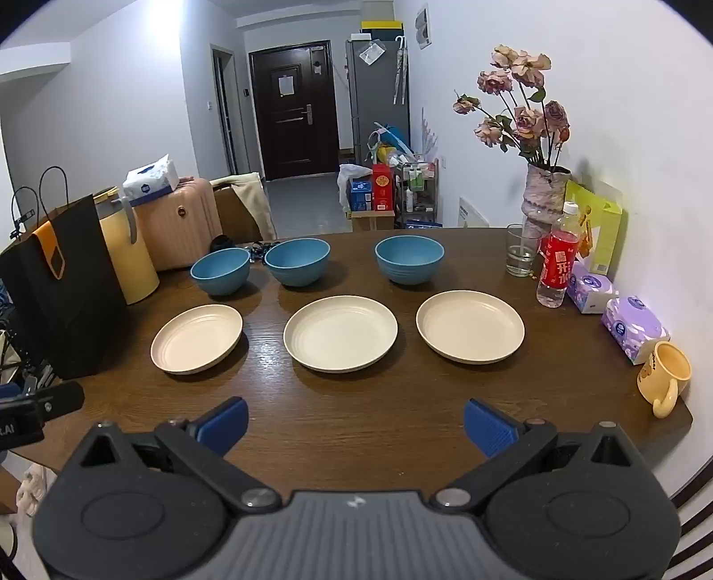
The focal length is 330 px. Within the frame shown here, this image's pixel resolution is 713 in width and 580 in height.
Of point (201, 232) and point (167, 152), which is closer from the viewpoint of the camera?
point (201, 232)

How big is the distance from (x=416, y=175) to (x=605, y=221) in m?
1.754

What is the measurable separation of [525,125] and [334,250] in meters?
0.592

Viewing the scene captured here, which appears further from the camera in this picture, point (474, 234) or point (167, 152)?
point (167, 152)

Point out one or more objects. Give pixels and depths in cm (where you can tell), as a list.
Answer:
- yellow mug (664, 370)
- red-labelled bottle (556, 263): 56.2 cm
- glass (520, 255)

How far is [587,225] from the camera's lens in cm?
59.4

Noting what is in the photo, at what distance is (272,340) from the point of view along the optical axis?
600mm

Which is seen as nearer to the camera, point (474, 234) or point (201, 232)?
point (201, 232)

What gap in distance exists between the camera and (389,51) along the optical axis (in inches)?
94.25

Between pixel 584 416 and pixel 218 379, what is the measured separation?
0.604 m

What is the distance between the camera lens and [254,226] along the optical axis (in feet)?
3.515

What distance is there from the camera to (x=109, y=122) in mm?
2068

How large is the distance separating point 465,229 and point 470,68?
104.7 cm

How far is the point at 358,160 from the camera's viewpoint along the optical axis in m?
3.139

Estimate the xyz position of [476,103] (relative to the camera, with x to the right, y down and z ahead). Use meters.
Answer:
(0.339, -0.628, 0.760)

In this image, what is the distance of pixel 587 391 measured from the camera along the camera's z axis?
44.4 centimetres

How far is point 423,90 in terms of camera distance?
7.114ft

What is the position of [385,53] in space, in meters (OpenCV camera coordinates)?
(0.256, -2.569, 2.402)
